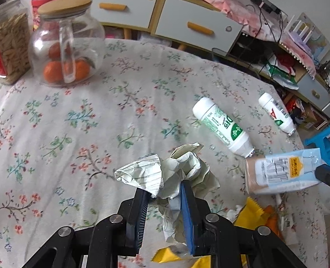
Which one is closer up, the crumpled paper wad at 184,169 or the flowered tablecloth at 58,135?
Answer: That would be the crumpled paper wad.
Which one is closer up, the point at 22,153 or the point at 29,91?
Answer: That would be the point at 22,153.
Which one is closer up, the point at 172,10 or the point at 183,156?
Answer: That would be the point at 183,156.
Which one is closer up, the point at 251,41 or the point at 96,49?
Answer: That would be the point at 96,49.
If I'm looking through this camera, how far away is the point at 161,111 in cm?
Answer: Roughly 25.1 centimetres from the viewpoint.
